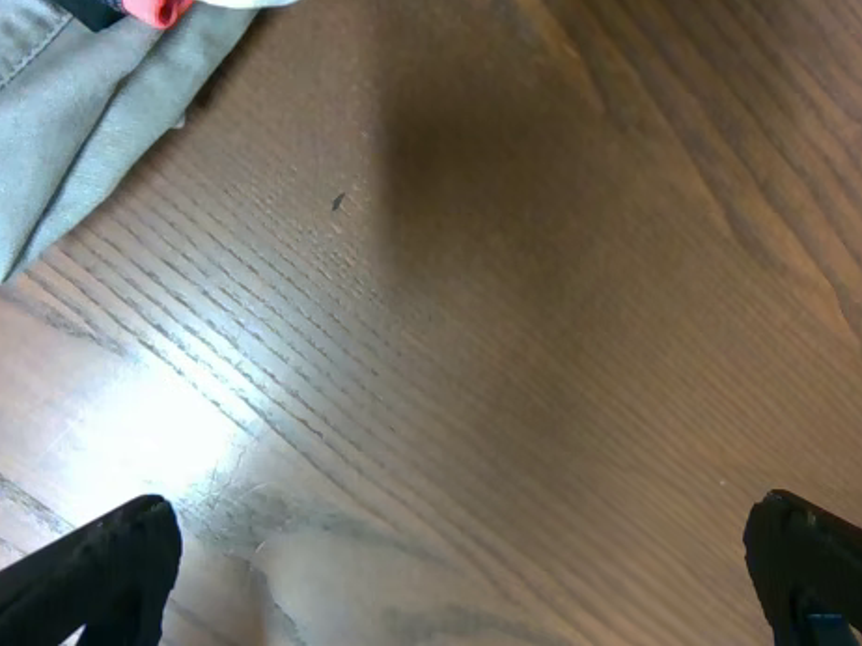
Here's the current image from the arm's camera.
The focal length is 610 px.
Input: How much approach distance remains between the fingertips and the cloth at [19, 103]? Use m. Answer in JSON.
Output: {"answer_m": 0.097}
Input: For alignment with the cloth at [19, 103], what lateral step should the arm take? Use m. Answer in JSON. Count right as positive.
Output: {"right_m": -0.119}
